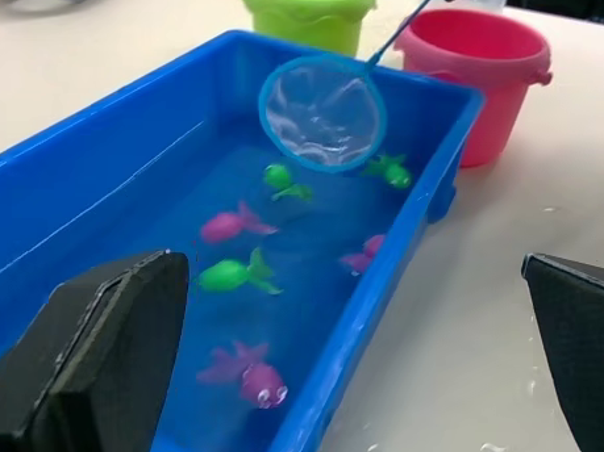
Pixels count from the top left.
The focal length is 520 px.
Operator: Between the surface at (x=105, y=380) and the surface at (x=86, y=221), what's closest to the camera?
Robot: the surface at (x=105, y=380)
Operator: Between the surface at (x=101, y=271) and the surface at (x=154, y=216), what's closest to the camera?
Robot: the surface at (x=101, y=271)
Operator: Between the surface at (x=174, y=338) and the surface at (x=233, y=293), what's closest to the camera?
Robot: the surface at (x=174, y=338)
Operator: From where this photo was taken, how far away is the surface at (x=579, y=343)?
Robot: about 7.9 cm
Operator: How far is it from the surface at (x=105, y=380) over to the surface at (x=86, y=221)?
Robot: about 26.2 cm
Operator: Distance between the surface at (x=154, y=216) and the surface at (x=174, y=338) please
Robot: about 25.2 cm
